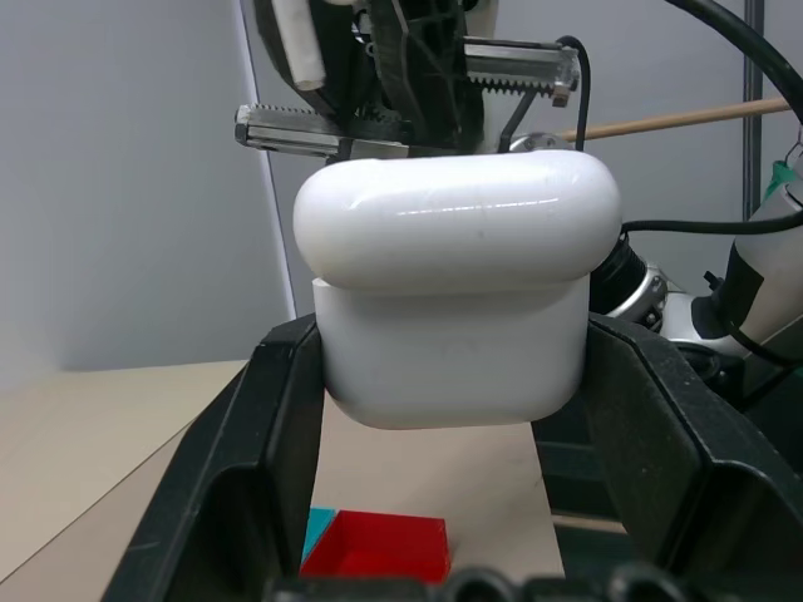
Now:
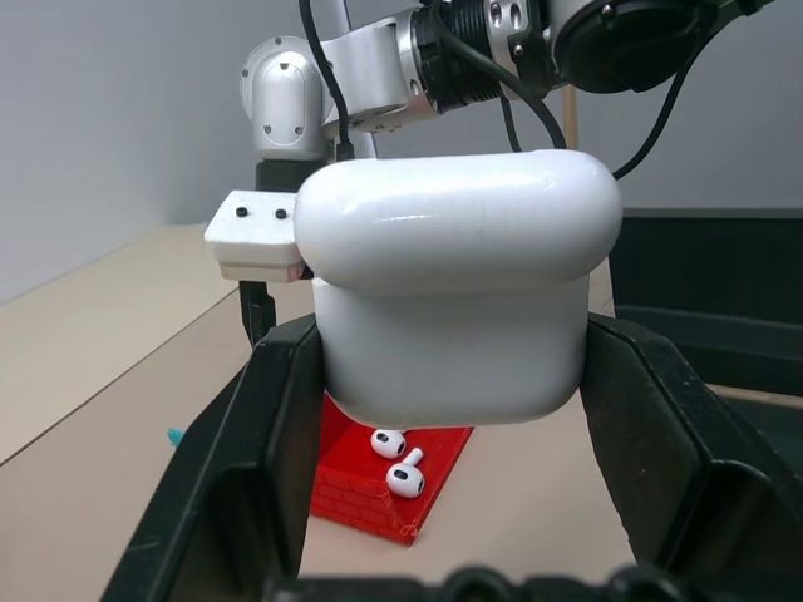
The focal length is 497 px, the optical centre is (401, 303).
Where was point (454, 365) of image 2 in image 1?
moved
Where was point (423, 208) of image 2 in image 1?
moved
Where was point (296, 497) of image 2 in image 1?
on the gripper
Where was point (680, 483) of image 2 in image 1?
on the gripper
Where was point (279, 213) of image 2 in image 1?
hidden
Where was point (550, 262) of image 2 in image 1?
on the gripper
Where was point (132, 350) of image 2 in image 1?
[3, 554]
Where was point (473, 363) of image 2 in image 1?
moved
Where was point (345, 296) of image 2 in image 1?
moved
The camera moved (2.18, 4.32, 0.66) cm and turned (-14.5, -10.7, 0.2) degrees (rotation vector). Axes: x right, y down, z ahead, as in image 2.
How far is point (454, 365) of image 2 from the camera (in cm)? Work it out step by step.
In image 1: it moved, so can't triangulate
Depth by eye ≈ 8.8 cm
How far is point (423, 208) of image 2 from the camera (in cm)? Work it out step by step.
In image 1: it moved, so can't triangulate
Depth by eye ≈ 7.1 cm
